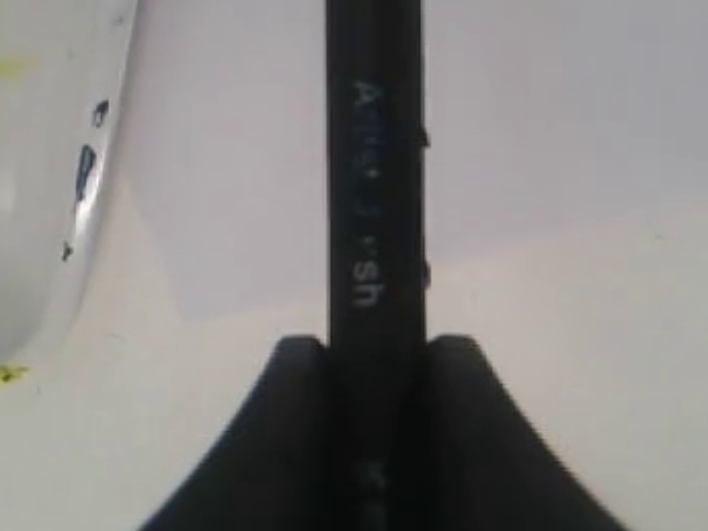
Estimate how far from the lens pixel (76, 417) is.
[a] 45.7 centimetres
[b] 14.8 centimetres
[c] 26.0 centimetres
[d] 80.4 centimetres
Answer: c
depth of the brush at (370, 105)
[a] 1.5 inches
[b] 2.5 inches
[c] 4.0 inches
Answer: c
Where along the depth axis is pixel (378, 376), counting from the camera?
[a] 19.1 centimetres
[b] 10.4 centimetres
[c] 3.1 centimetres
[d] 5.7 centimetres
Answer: b
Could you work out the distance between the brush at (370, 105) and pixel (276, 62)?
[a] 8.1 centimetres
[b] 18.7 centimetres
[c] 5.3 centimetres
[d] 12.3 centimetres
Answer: d
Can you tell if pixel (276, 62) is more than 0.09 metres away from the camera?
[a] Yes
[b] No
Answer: a
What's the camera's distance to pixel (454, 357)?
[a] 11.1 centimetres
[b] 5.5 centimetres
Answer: a
